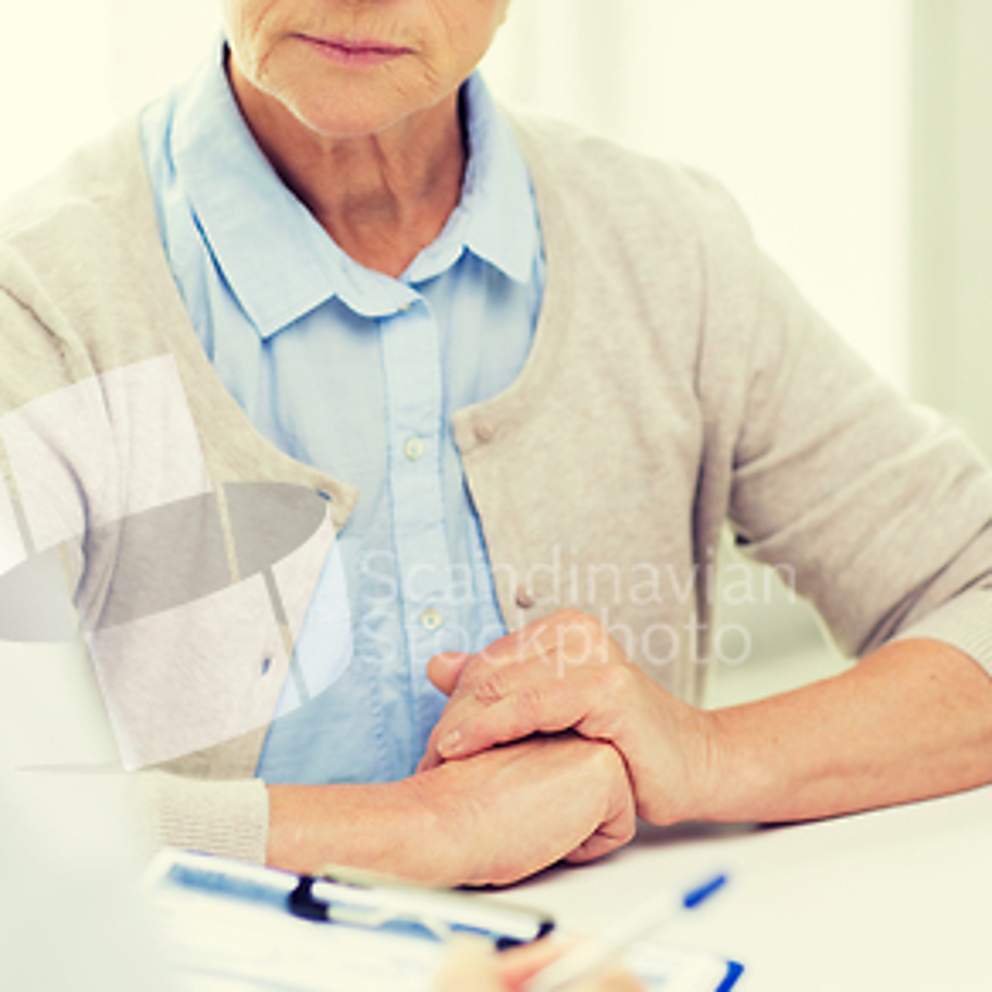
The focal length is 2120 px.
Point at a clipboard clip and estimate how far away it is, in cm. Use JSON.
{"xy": [412, 908], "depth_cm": 78.7}
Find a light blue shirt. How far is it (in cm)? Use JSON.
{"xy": [361, 399], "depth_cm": 109.2}
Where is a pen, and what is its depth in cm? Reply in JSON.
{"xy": [620, 935], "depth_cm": 66.2}
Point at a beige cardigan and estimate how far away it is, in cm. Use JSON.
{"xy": [572, 443], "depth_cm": 113.2}
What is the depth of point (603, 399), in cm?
114.0
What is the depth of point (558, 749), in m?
0.967
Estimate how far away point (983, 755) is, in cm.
102.6
